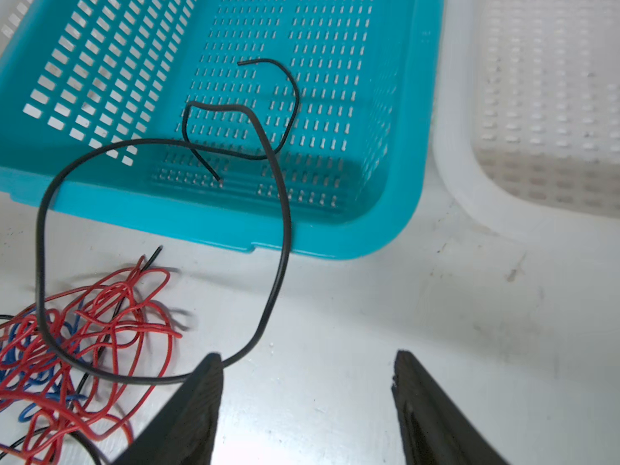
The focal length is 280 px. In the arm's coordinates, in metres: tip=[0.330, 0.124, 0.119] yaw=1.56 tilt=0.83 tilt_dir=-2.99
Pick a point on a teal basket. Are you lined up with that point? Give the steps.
Teal basket: pixel (134, 37)
Where the gripper would land if lowered vertically: (333, 345)
Offset right in the picture ~ -0.167 m
Offset up in the picture ~ 0.235 m
Picture right, in the arm's axes = (cos(yaw), sin(yaw)) = (cos(1.56), sin(1.56)) = (0.011, 1.000)
Picture up, in the arm's axes = (-sin(yaw), cos(yaw)) = (-1.000, 0.011)
Move = offset right * picture right + offset up * picture up = -0.167 * (0.011, 1.000) + 0.235 * (-1.000, 0.011) = (-0.237, -0.164) m
New position = tip + move = (0.330, 0.124) + (-0.237, -0.164) = (0.093, -0.040) m
Distance to move = sqrt((-0.237)**2 + (-0.164)**2) = 0.288 m
Lined up (within 0.02 m)? 0.288 >= 0.02, so no
